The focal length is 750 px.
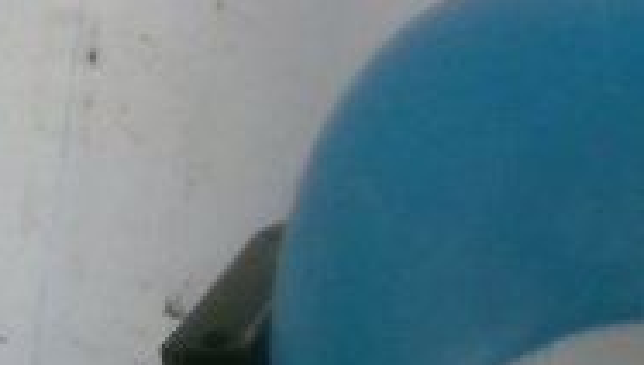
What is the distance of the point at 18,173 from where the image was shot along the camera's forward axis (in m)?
0.24

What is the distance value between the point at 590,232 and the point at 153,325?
187 mm

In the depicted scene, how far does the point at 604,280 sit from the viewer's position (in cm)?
7.3

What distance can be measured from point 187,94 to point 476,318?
16.1 centimetres

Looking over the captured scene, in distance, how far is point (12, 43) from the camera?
0.23 metres

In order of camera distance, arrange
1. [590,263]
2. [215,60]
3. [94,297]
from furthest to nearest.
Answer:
[94,297], [215,60], [590,263]

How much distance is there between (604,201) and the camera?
7.6 cm

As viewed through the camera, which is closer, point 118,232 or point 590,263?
point 590,263

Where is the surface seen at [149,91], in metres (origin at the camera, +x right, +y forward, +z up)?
(-0.046, 0.227, 0.025)

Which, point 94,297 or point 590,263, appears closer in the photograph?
point 590,263

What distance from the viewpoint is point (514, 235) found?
78 millimetres

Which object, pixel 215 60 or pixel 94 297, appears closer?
pixel 215 60

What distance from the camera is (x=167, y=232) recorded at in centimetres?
23.4

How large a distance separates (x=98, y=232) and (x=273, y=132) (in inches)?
2.45

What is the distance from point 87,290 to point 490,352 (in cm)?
19.0

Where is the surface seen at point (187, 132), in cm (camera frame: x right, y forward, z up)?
(-3.6, 22.6, 1.4)

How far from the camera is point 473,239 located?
80 mm

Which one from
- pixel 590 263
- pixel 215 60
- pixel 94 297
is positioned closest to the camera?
pixel 590 263

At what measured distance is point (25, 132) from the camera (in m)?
0.24

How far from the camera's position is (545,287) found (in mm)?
75

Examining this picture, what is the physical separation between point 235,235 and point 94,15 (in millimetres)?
71

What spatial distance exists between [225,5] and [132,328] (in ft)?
0.33

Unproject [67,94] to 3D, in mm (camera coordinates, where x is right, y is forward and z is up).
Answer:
(-70, 233, 24)
